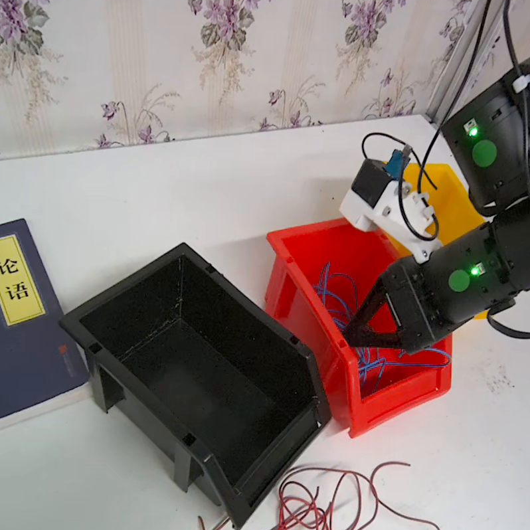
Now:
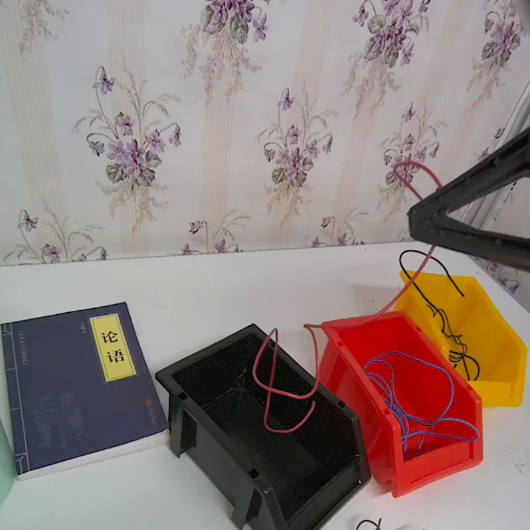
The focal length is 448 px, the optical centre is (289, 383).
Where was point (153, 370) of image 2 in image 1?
[64, 308]
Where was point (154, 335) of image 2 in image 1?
[66, 258]
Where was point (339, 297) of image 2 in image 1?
[295, 195]
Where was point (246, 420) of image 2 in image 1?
[187, 358]
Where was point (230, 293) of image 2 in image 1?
[160, 198]
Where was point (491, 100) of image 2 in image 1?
out of view
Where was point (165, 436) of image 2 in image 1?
[87, 389]
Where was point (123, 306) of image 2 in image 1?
[21, 224]
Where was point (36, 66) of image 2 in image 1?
out of view
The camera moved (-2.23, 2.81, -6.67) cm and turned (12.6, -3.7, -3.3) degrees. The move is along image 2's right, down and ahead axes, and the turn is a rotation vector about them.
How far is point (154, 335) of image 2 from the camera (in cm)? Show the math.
Same point in image 1: (66, 258)
Lens distortion: small, but non-square pixels can throw off triangulation
Depth by eye ≈ 52.6 cm
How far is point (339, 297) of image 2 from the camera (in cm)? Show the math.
Same point in image 1: (295, 195)
Lens distortion: small, but non-square pixels can throw off triangulation
Depth by eye ≈ 66.6 cm
